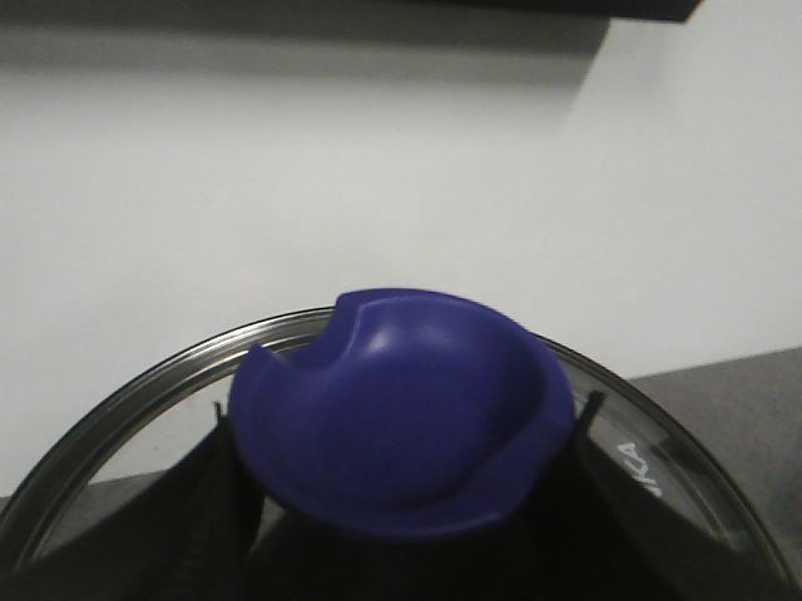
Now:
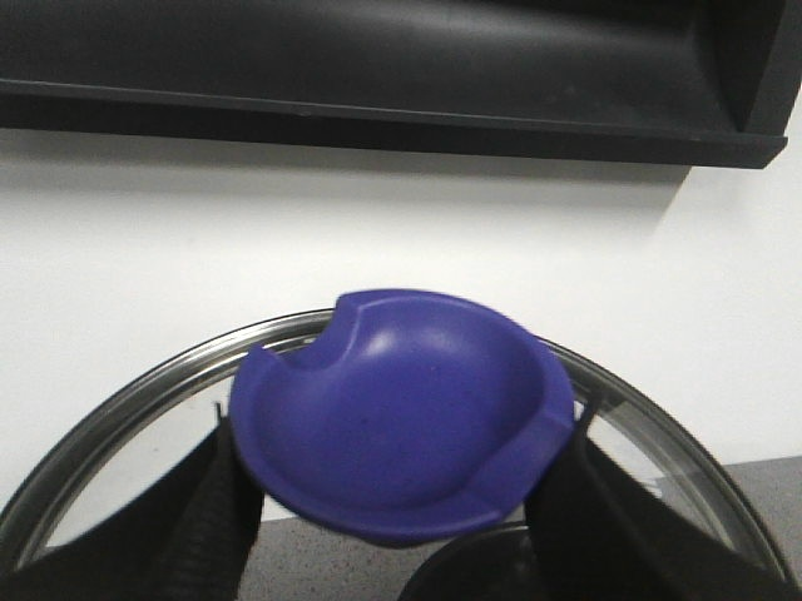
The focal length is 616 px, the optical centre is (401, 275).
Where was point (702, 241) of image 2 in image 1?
[621, 123]
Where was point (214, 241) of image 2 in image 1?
[18, 129]
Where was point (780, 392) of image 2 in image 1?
[703, 288]
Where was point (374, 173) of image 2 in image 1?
[224, 38]
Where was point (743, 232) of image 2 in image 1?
[665, 112]
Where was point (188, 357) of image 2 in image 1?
moved
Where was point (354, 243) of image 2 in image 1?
[209, 131]
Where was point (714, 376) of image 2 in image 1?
[636, 274]
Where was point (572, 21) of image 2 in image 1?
out of view
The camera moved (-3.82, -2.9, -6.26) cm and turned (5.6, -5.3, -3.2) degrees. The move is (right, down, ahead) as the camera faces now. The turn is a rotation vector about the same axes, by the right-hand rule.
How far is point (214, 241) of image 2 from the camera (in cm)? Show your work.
Match in image 1: (18, 129)
Lens distortion: small
Without the rotation = (18, 129) rotated by (-5.6, 5.3, 3.2) degrees = (106, 179)
Parallax in x = 106 − 214 = -108 px
Pixels from centre = 106 − 401 = -295 px
Depth = (focal length × move right − pixels from centre × move ahead) / parallax = (616 × (-3.82) − (-295) × (-6.26)) / (-108) = (-2353.12 − 1846.7) / (-108) = -4199.82 / (-108) = 38.9 cm
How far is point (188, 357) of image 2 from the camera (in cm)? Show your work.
Match in image 1: it moved, so can't triangulate
Depth by eye ≈ 17.9 cm
